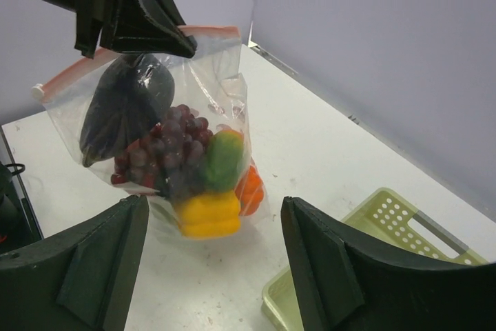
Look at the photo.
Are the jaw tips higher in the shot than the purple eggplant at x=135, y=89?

no

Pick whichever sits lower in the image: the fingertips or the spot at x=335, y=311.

the spot at x=335, y=311

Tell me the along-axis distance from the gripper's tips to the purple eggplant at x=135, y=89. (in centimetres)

approx. 17.1 centimeters

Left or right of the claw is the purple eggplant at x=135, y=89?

left

